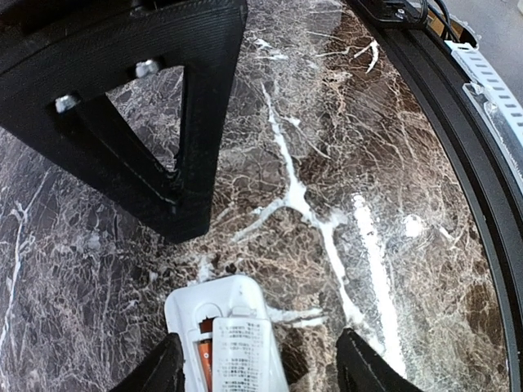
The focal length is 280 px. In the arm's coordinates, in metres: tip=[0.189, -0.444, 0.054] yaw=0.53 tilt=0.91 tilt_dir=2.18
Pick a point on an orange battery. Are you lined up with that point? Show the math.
Orange battery: at (206, 345)
Where the gripper would land, going straight down: (263, 344)
Error right in the image ≈ -0.027 m
Error up in the image ≈ 0.000 m
Image right, in the arm's axes = (cos(yaw), sin(yaw)) = (cos(0.53), sin(0.53)) = (0.863, 0.506)
Image up, in the arm's axes = (-sin(yaw), cos(yaw)) = (-0.506, 0.863)
Move = error right × image right + error up × image up = -0.027 × (0.863, 0.506) + 0.000 × (-0.506, 0.863) = (-0.023, -0.014) m
Goal = tip + move = (0.189, -0.444) + (-0.023, -0.014) = (0.166, -0.458) m
Length of the move = √((-0.023)² + (-0.014)²) = 0.027 m
Lined up (within 0.02 m)? 0.027 ≥ 0.02, so no
